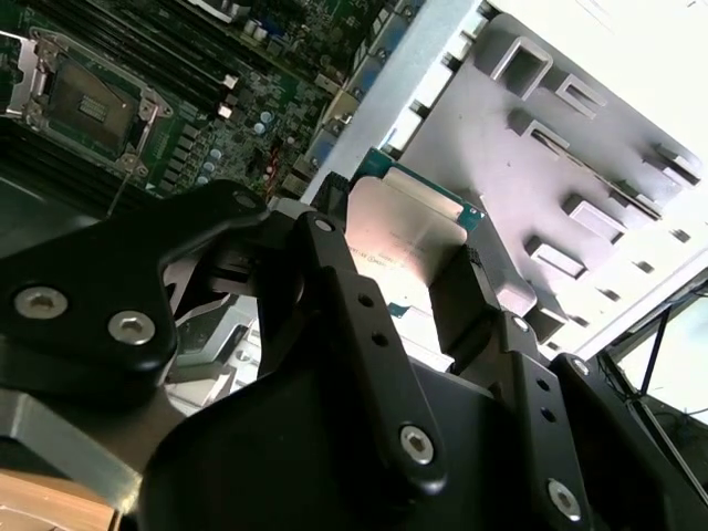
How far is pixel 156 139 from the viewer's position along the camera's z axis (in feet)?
1.09

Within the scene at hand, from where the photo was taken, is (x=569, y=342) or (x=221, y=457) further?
(x=569, y=342)

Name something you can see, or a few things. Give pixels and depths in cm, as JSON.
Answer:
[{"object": "cpu", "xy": [403, 238], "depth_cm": 14.8}, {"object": "socket", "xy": [93, 104], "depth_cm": 31.9}]

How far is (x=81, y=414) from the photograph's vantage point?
0.200 ft

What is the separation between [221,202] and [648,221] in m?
0.40

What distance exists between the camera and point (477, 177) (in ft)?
1.18

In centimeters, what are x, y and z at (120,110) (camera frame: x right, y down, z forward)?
(-17.2, -11.3, 32.1)

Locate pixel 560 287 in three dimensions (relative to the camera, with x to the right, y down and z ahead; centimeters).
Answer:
(19.8, 2.3, 41.6)

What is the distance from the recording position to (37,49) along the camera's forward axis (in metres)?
0.30

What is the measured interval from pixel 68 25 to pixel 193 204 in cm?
28.9

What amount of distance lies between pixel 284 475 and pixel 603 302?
0.46m

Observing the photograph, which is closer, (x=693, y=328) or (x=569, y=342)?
(x=569, y=342)

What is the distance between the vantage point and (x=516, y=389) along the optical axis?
90 mm

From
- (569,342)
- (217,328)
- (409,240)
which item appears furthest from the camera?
(569,342)

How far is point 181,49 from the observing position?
299 millimetres

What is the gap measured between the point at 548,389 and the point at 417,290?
70 millimetres

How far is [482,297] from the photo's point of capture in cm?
12.8

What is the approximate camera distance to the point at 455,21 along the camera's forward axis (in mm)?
158
